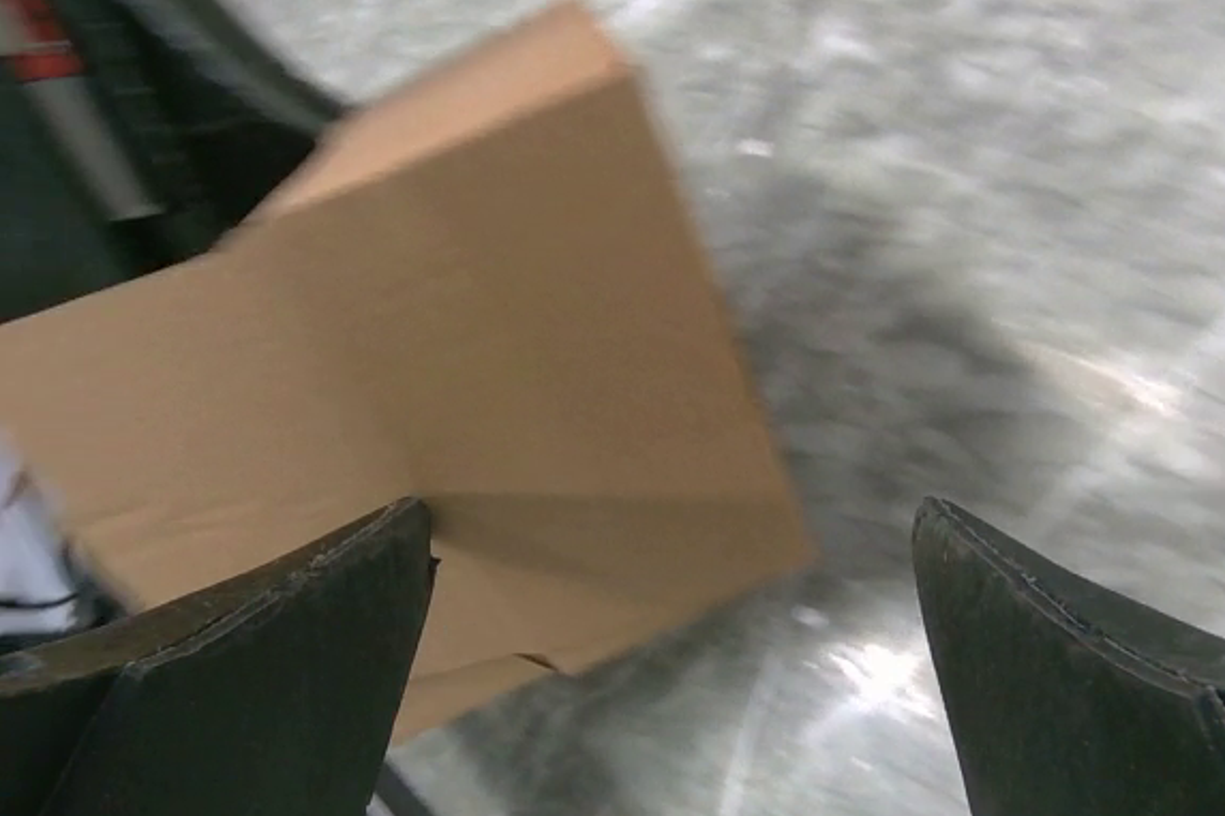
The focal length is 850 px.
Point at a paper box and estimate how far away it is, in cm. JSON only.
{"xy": [465, 318], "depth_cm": 12.5}
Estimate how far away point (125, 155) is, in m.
0.17
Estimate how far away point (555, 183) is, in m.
0.12
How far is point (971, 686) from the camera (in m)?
0.12
